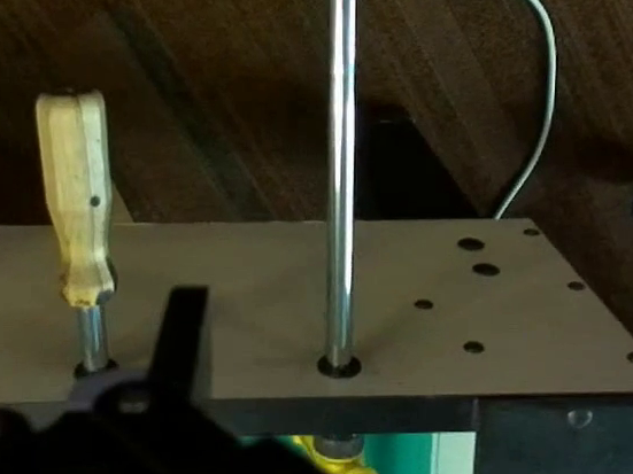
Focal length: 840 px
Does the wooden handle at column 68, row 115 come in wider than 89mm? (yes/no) No.
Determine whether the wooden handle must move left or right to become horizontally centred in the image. right
